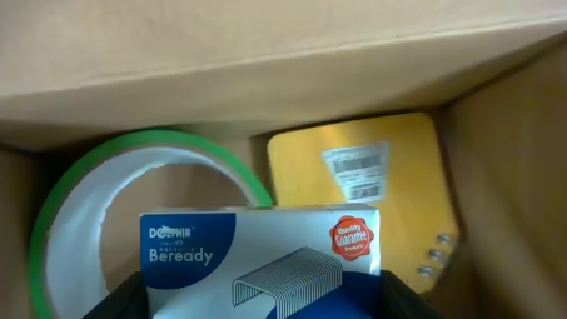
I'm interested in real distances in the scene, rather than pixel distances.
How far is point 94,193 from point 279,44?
0.104m

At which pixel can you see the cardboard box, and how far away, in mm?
(243, 35), 101 mm

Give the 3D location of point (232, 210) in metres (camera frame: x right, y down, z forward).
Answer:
(-0.011, 0.011, 0.087)

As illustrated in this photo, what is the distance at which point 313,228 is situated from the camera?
3.40 inches

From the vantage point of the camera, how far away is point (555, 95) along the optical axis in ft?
0.437

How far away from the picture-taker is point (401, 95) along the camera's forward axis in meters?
0.166

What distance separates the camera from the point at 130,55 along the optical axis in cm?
9.9

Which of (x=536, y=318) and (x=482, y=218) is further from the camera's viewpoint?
(x=482, y=218)

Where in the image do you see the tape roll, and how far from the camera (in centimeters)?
(74, 234), 15.5 centimeters

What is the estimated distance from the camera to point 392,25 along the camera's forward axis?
0.106 m

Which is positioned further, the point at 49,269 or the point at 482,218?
the point at 482,218

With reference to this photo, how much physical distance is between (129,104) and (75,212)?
0.201 ft

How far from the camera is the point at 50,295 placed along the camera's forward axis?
5.37 inches

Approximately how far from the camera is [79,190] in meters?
0.146

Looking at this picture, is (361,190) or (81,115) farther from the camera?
(361,190)

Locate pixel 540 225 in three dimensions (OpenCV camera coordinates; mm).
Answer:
(92, 24, 149)

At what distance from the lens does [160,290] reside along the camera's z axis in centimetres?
8.5

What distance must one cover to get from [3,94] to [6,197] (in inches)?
1.96

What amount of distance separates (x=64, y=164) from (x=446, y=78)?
6.23 inches
